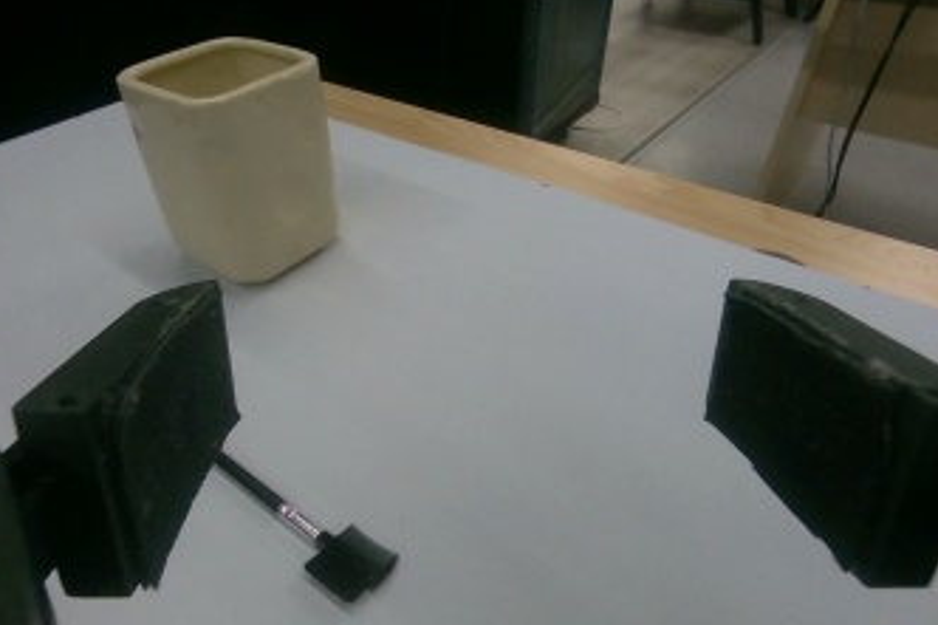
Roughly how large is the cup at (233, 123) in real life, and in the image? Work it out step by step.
Actual size ≈ 13.0 cm
Endpoints: (207, 43), (282, 269)
Size in the image = sqrt((282 - 207)^2 + (269 - 43)^2) = 238 px
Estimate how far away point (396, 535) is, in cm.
23.0
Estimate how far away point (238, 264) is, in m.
0.332
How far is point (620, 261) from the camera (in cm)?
35.8
